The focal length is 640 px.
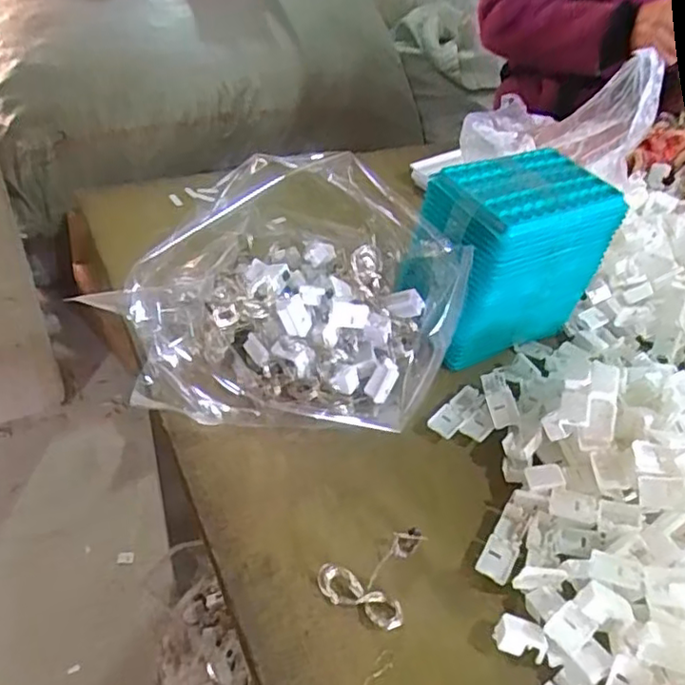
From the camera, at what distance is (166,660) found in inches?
30.47

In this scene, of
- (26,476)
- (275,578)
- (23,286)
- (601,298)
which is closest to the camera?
(275,578)

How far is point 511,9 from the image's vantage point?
97.7 centimetres

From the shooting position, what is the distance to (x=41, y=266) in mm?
1405

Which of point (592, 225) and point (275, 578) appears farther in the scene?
point (592, 225)

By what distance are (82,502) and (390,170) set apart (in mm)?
840

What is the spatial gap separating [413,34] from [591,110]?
1286mm

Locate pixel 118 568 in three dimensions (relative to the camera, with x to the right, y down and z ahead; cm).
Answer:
(-37.9, 38.2, 107.5)

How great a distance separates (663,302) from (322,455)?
1.078 ft

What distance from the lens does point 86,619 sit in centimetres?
102.2

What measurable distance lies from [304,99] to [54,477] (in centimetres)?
89.7

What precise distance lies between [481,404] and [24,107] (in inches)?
40.60

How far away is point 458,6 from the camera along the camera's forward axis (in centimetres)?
182.7

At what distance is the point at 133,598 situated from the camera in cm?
104.8

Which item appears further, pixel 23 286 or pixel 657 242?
pixel 23 286

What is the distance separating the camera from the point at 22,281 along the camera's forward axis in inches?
41.38

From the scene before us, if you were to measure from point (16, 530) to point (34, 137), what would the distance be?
2.320 feet

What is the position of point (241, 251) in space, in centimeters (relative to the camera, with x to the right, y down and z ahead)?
(-8.1, -7.3, 51.0)

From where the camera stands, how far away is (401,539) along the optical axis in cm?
38.5

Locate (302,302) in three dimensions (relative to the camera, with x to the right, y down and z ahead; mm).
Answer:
(-28, -28, 446)

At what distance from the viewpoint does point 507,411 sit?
456mm

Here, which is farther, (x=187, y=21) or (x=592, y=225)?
(x=187, y=21)

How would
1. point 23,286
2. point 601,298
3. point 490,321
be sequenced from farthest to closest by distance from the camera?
1. point 23,286
2. point 601,298
3. point 490,321
